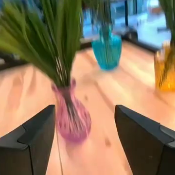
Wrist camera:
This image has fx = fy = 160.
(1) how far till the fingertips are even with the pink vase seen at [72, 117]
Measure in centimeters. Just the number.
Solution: 11.3
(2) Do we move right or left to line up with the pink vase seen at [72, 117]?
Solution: left
